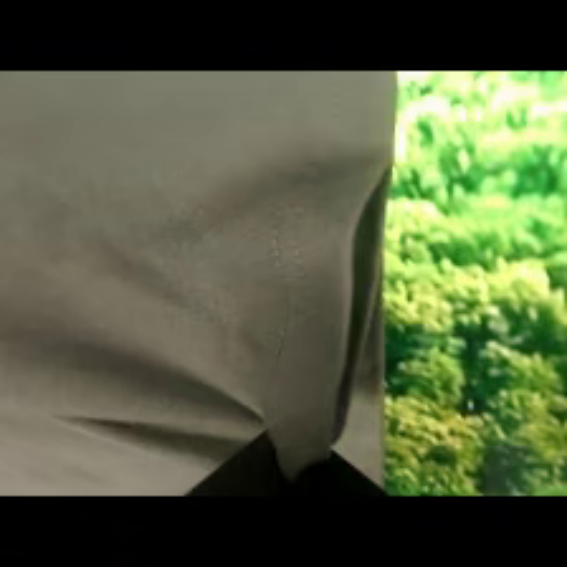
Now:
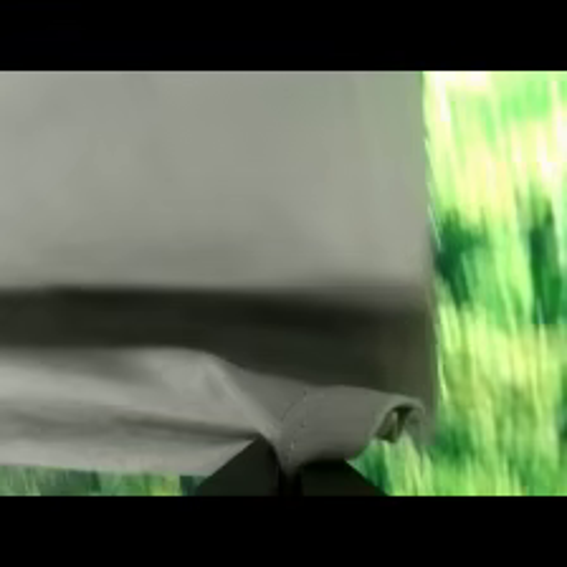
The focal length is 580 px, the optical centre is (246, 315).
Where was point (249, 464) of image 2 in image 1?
on the gripper
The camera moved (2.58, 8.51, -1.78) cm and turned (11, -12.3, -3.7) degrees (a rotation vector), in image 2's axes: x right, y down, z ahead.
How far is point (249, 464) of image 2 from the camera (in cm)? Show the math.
In image 1: it moves with the camera, so can't triangulate
Depth by eye ~ 12.9 cm
